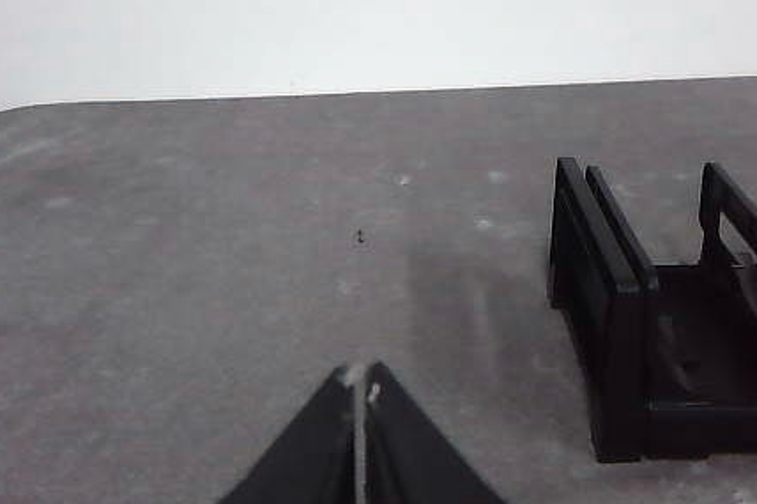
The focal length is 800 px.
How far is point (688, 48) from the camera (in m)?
0.721
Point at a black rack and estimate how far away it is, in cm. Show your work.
Pixel: (736, 329)
Edges: (729, 175), (729, 451)
Size in the image = 451 - 175 = 276 px
Actual size ≈ 12.1 cm
Distance from the camera = focal length × actual size / size in the image = 800 × 12.1 / 276 = 35.1 cm
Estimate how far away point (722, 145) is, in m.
0.581
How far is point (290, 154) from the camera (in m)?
0.605
